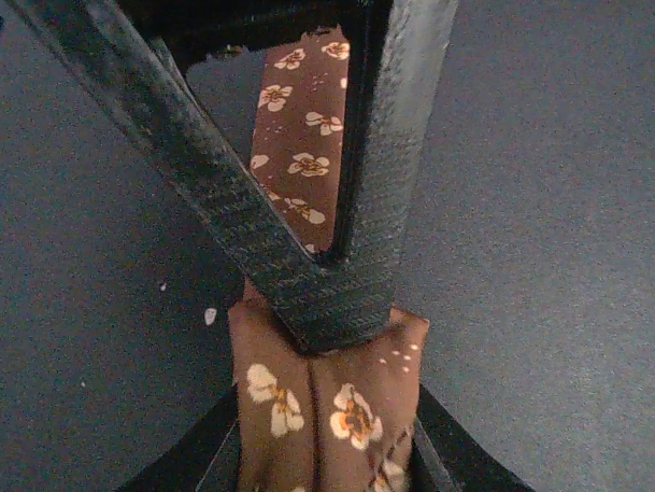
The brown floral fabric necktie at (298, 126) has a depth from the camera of 5 inches.
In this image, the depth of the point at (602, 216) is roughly 4 inches.
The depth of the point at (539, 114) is 5 inches.
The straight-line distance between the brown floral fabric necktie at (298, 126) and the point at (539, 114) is 3 inches.
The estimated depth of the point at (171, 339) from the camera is 4 inches.
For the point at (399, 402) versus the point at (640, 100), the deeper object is the point at (640, 100).
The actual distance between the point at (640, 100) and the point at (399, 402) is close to 5 inches.
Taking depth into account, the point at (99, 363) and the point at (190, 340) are 1 inch apart.
